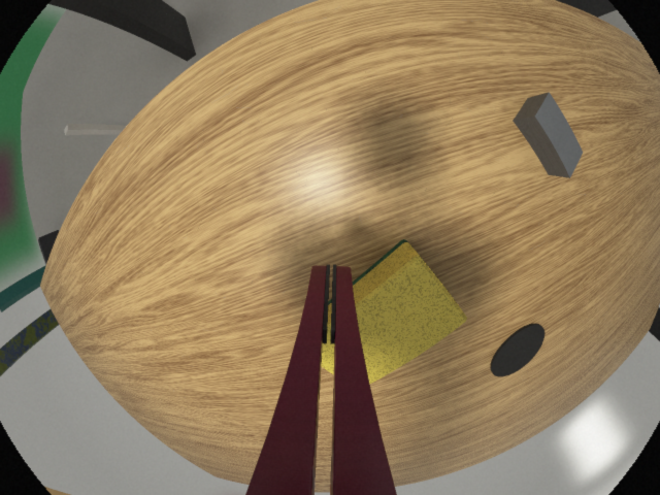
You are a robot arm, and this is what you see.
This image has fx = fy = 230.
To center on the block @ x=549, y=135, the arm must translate right.
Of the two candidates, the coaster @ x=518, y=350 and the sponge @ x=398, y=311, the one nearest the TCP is the sponge.
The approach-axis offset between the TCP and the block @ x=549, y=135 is 7.1 centimetres.
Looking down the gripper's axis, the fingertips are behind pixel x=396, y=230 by 8.0 centimetres.
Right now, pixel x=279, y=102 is 13.2 centimetres from the gripper tips.
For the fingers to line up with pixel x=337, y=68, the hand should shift 0.2 centimetres right.
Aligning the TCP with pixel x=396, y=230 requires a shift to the right.
